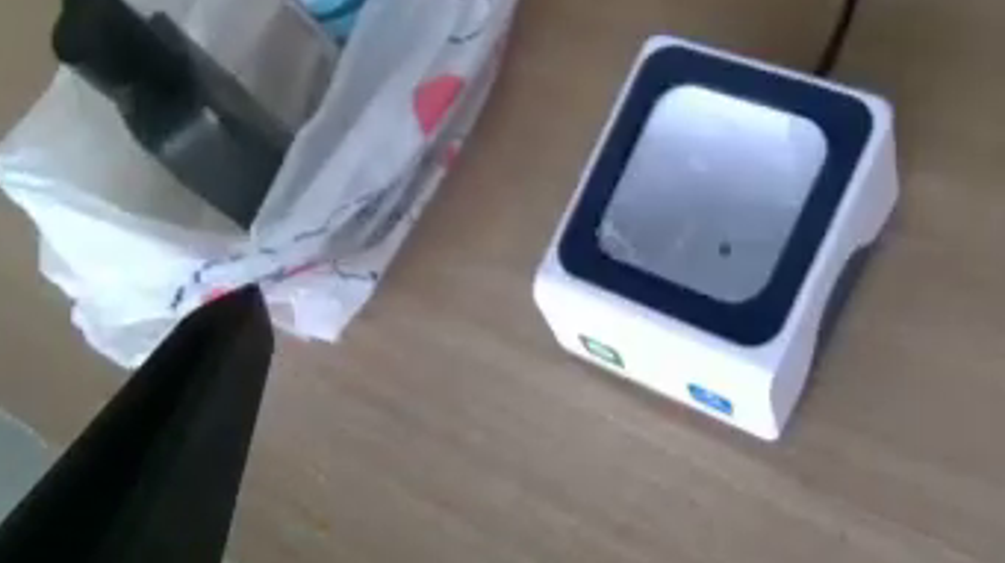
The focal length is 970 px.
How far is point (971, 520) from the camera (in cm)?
33.3
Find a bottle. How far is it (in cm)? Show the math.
Position in the image: (201, 128)
Edge pixels: (126, 129), (201, 54)
Apparent size = sqrt((201 - 126)^2 + (129 - 54)^2) = 106 px
True size ≈ 4.0 cm
Distance from the camera = focal length * true size / apparent size = 970 * 4.0 / 106 = 36.6 cm
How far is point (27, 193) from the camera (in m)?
0.388
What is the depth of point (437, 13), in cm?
39.0
